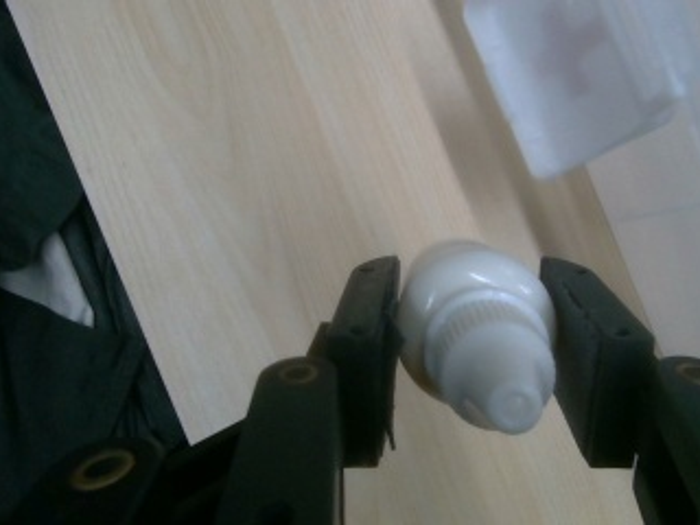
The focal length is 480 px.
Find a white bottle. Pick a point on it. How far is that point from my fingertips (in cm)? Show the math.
Where the fingertips would meet: pixel (461, 290), depth: about 11.2 cm
White bottle: pixel (477, 318), depth: about 7.7 cm
Ahead = object depth - fingertip depth = 7.7 - 11.2 = -3.5 cm
Right of the fingertips: about 0.0 cm
Down from the fingertips: about 0.3 cm
Total distance = sqrt(ahead^2 + right^2 + down^2) = sqrt((-3.5)^2 + 0.0^2 + 0.3^2) = 3.5 cm
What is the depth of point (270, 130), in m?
0.216
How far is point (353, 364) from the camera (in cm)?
7.4
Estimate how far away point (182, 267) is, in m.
0.217
